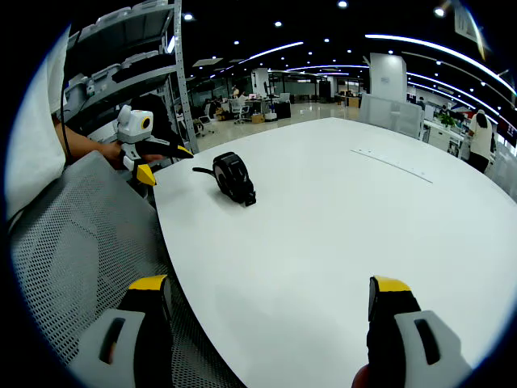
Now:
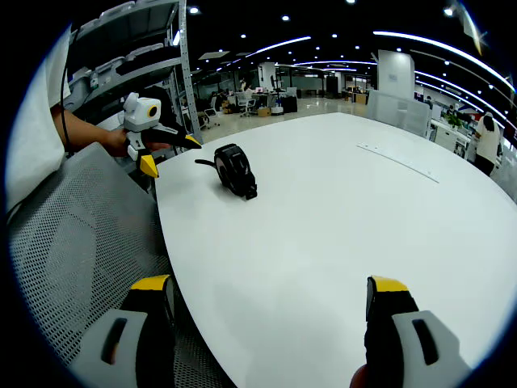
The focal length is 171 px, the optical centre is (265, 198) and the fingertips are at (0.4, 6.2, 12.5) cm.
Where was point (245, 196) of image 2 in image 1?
[244, 202]
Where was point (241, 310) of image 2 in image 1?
[244, 313]
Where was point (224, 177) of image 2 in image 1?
[223, 185]
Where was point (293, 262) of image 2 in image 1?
[292, 265]
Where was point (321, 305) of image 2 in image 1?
[320, 306]
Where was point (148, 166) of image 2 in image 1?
[145, 175]
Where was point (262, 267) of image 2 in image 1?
[262, 270]
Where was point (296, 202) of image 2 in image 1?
[293, 207]
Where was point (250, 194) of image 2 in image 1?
[249, 200]
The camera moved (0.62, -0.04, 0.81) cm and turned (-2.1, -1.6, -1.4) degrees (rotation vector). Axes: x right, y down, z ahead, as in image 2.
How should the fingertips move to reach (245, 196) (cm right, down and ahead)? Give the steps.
Match in image 1: (244, 202)
Lens distortion: small
Without the rotation = (244, 202) rotated by (2.1, 1.6, 1.4) degrees = (249, 195)
Disparity in x = 249 - 245 = 4 px, too small to triangulate
Estimated depth ~ 31.9 cm
Right of the camera = (x - centre x) * depth / focal length = (245 - 265) * 31.9 / 171 = -3.7 cm
Down from the camera = (y - centre y) * depth / focal length = (196 - 198) * 31.9 / 171 = -0.4 cm
From the fingertips = (right, down, depth) - fingertips = (-3.7, -0.4, 31.9) - (0.4, 6.2, 12.5) = (-4.1, -6.6, 19.4) cm
Would the fingertips close on that exact spot? no
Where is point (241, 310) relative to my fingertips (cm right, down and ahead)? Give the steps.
Match in image 1: (244, 313)
Lens distortion: too large to triangulate
Estimated depth ~ 15.4 cm
Right of the camera ~ -2.6 cm
Down from the camera ~ 12.1 cm
From the fingertips = (right, down, depth) - fingertips = (-2.6, 12.1, 15.4) - (0.4, 6.2, 12.5) = (-3.0, 5.9, 2.9) cm
Would the fingertips close on that exact spot? no
